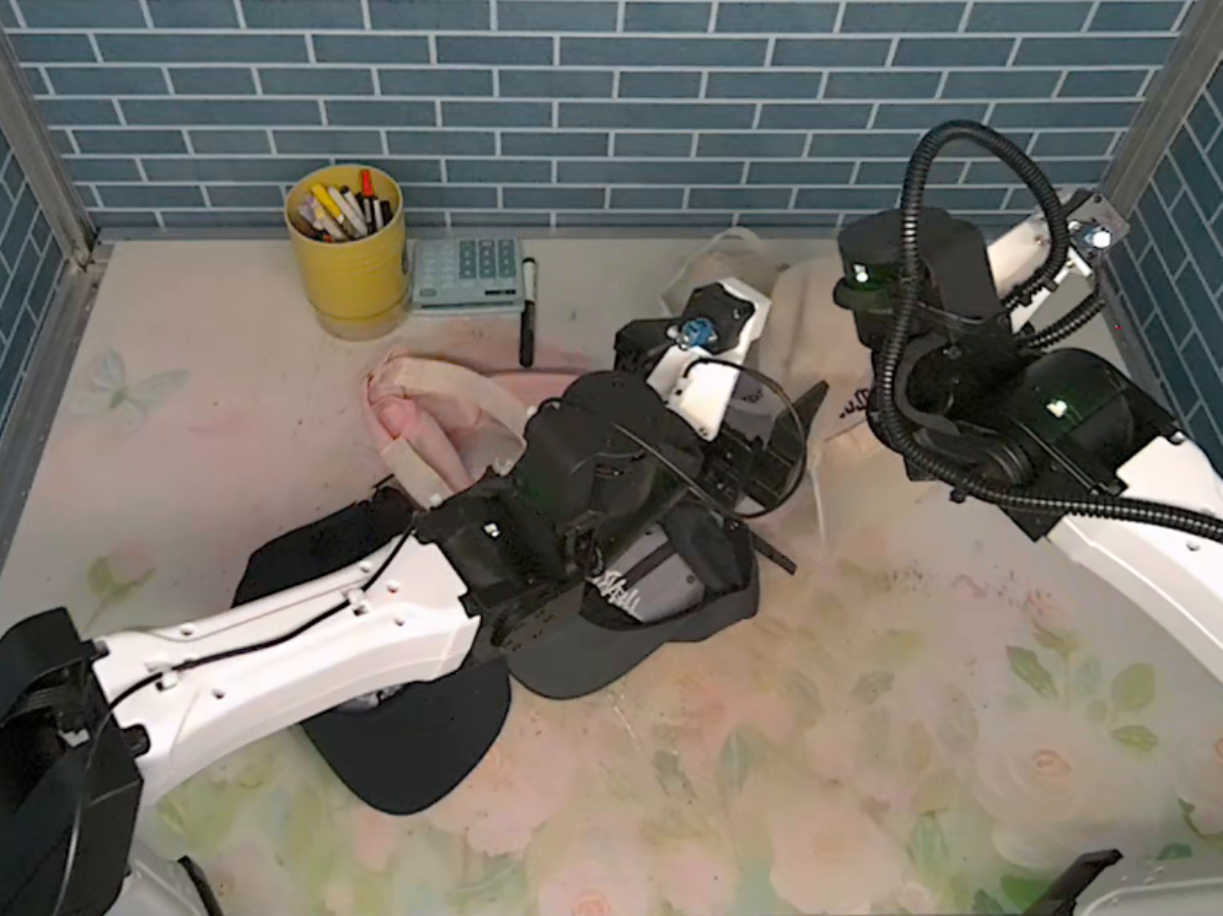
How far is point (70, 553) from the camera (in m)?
0.976
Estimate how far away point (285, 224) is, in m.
1.030
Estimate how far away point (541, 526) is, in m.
0.582
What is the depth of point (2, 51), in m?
1.054
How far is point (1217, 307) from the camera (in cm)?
106.2
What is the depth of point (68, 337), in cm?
117.0
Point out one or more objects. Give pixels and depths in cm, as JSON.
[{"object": "yellow pen holder cup", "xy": [346, 221], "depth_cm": 109.7}]
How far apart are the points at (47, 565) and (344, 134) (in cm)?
52.7
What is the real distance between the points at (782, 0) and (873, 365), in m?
0.598
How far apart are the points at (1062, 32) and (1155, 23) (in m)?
0.086
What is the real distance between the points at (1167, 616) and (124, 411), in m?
0.928
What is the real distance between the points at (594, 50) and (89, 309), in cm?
62.0
